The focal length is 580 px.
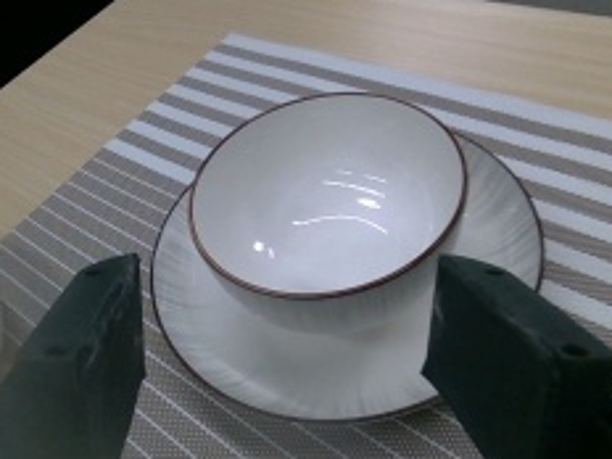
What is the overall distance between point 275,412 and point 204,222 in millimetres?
84

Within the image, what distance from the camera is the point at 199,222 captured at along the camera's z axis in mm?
241

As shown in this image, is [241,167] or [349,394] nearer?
[349,394]

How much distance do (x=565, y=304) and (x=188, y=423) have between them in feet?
0.590

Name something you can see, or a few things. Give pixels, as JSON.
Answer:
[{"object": "bowl", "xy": [325, 193]}]

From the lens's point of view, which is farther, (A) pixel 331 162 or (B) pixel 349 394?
(A) pixel 331 162

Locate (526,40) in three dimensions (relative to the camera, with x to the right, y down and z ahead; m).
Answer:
(0.143, -0.124, 0.403)

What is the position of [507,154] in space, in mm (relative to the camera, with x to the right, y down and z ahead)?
(111, -42, 338)

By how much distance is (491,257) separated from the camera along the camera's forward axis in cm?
27.8

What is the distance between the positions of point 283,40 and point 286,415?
0.321 meters

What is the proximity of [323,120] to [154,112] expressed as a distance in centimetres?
19.1

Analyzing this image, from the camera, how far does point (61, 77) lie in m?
0.483

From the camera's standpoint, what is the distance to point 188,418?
0.851 feet

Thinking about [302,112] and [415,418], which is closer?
[415,418]

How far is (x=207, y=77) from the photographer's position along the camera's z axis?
440 millimetres

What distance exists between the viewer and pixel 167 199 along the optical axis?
359mm

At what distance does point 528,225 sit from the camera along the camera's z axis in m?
0.266

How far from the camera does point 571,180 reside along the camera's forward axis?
0.318 m
